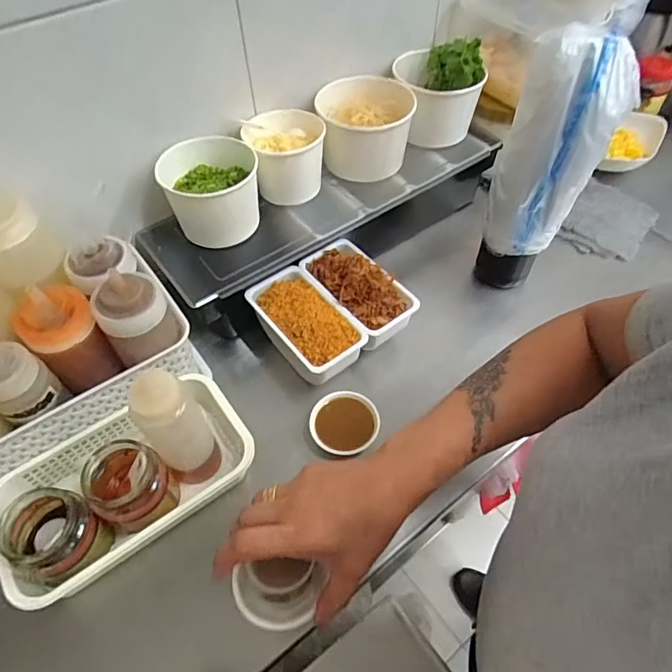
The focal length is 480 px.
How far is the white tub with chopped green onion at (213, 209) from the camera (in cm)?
56.4
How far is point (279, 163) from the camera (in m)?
0.55
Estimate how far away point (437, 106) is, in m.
0.62
